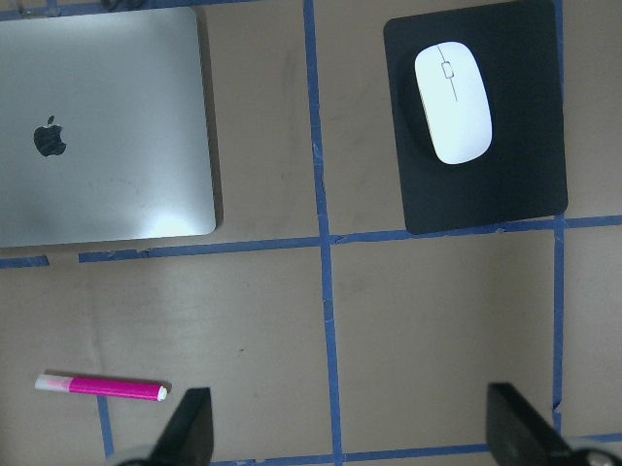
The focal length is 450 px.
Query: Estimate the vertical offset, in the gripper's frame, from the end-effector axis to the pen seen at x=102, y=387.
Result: 0.131 m down
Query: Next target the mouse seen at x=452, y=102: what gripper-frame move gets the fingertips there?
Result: 0.115 m right / 0.154 m up / 0.267 m forward
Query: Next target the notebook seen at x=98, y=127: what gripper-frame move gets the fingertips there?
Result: 0.220 m left / 0.134 m up / 0.287 m forward
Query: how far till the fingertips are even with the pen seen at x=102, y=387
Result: approximately 0.297 m
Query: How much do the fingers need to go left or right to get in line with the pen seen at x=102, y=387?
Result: 0.232 m left
